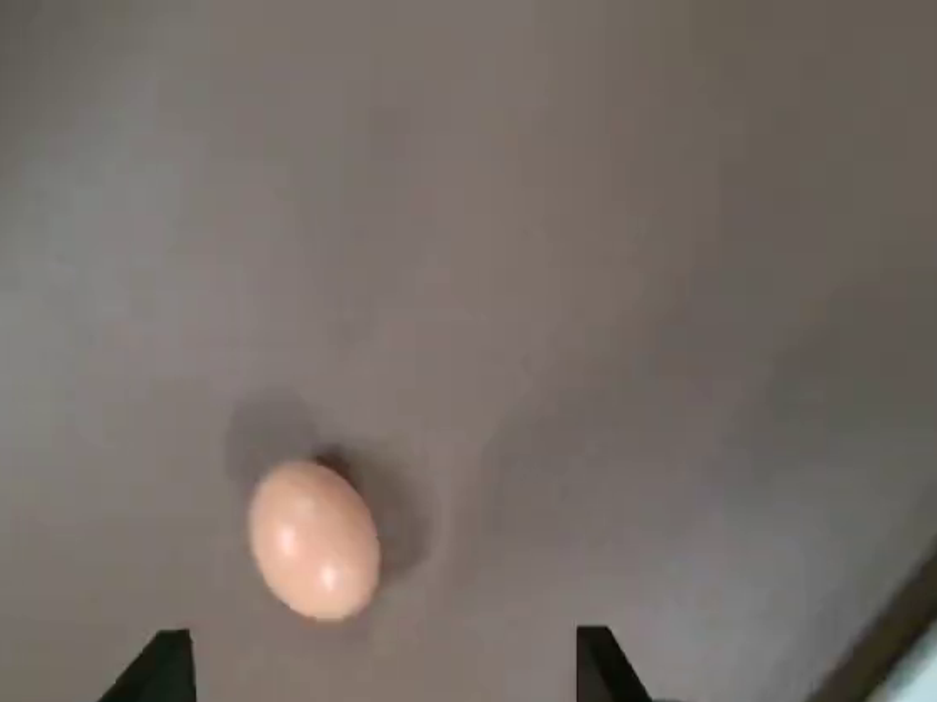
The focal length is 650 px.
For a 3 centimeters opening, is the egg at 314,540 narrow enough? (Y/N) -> N.
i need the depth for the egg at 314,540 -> 21.9 centimeters.
